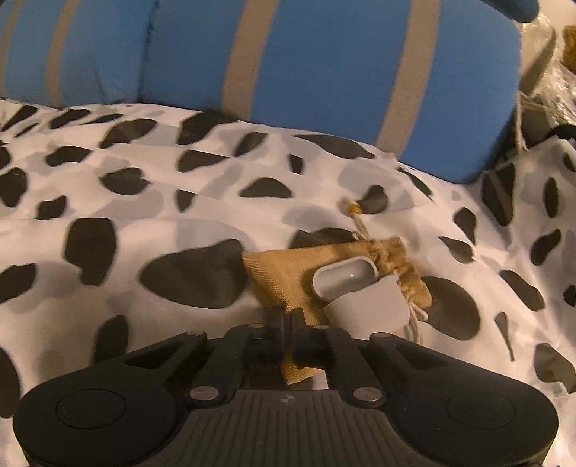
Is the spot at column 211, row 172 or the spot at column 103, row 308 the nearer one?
spot at column 103, row 308

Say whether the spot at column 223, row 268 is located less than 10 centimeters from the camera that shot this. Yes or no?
no

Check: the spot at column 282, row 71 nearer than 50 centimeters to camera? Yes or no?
yes

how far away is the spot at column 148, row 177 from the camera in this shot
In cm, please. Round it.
26

